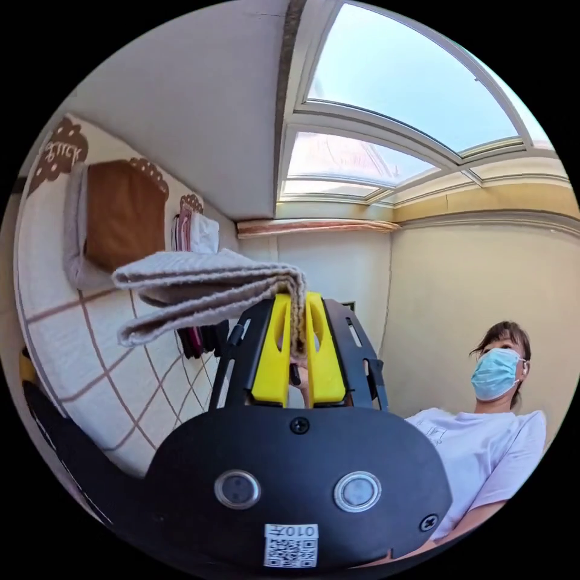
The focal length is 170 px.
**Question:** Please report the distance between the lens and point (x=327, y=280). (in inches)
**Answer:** 96.2 inches

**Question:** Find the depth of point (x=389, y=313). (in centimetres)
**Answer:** 263.2 centimetres

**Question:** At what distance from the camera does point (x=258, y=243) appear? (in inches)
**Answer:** 85.1 inches

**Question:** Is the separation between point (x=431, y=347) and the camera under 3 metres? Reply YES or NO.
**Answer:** YES

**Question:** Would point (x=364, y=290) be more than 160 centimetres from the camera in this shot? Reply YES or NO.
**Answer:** YES

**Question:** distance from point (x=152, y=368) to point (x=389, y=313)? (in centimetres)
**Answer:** 307.7 centimetres

